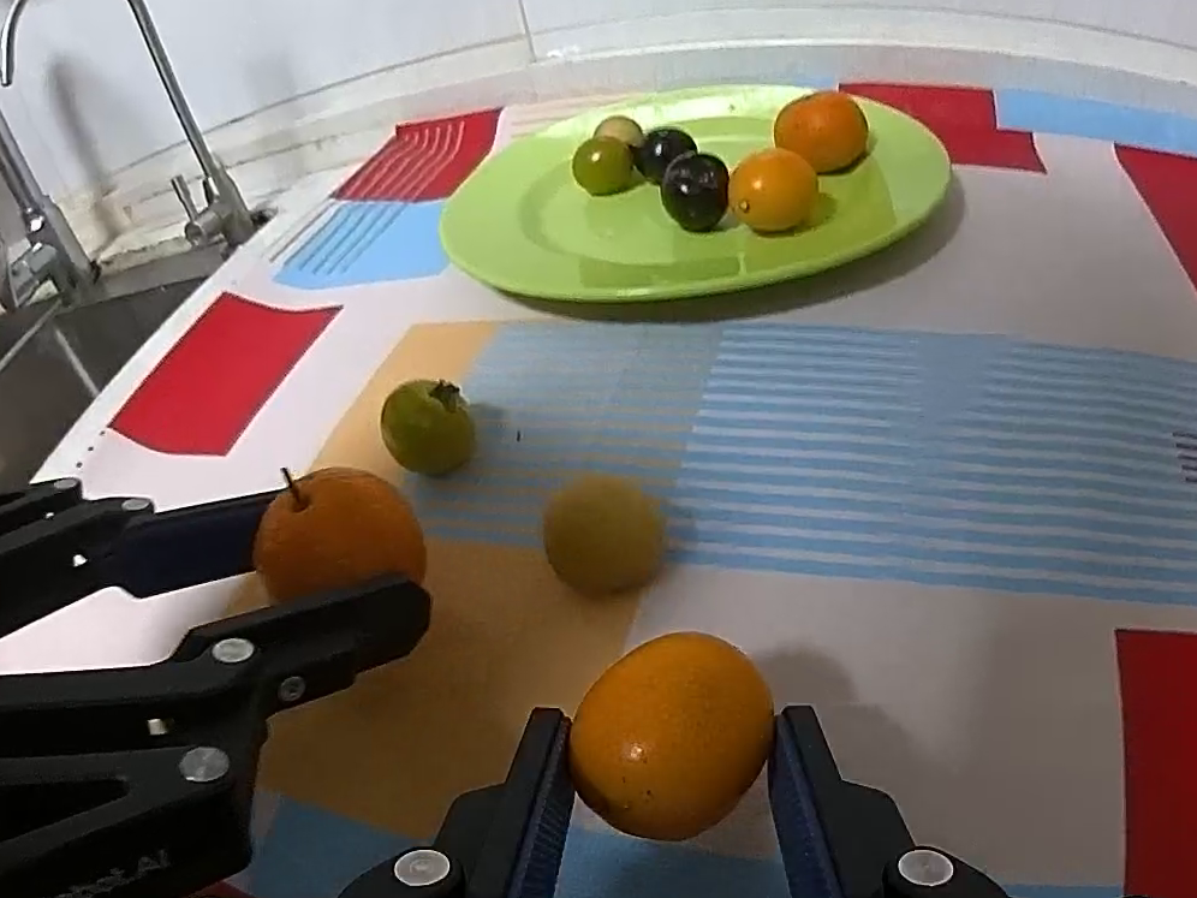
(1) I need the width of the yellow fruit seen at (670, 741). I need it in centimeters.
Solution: Roughly 2.9 cm
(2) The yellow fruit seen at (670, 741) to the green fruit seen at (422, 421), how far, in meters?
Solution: Roughly 0.131 m
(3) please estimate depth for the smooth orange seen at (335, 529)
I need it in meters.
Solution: Roughly 0.136 m
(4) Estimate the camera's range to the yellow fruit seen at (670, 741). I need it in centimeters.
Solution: Roughly 10.4 cm
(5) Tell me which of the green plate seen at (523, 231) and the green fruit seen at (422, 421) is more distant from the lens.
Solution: The green plate
